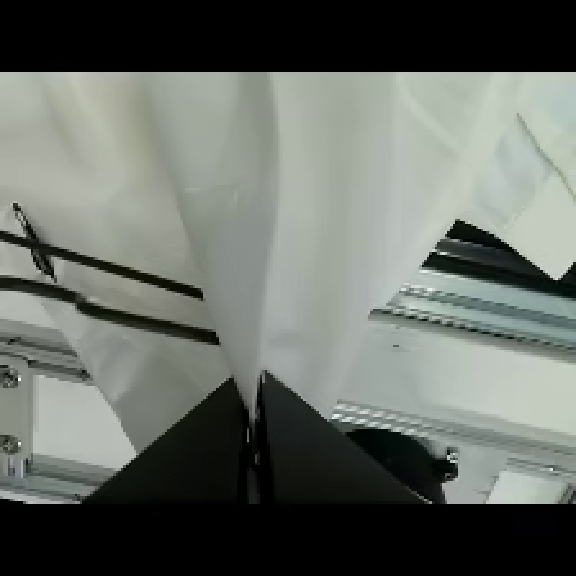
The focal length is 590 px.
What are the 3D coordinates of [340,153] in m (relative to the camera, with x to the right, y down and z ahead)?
(0.058, -0.107, 0.378)

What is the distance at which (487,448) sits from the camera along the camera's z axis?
0.474m

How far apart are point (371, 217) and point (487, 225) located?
78 mm

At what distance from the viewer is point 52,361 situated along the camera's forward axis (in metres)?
0.473

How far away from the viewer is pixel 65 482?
0.534 metres

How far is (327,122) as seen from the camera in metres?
0.370

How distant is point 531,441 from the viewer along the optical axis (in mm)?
469

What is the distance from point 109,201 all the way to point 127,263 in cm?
4.8

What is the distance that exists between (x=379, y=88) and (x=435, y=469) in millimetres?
293

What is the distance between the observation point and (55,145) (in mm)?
386

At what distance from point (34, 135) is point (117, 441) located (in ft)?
0.845

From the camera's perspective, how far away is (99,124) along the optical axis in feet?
1.240

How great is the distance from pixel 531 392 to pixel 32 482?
1.413 ft

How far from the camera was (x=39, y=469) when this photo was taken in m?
0.532

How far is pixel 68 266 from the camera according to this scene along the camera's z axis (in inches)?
17.22

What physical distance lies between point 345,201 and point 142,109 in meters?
0.143

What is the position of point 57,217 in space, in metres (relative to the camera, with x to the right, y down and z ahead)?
(-0.135, -0.072, 0.415)

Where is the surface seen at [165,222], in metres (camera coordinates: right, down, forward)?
(-0.059, -0.068, 0.411)
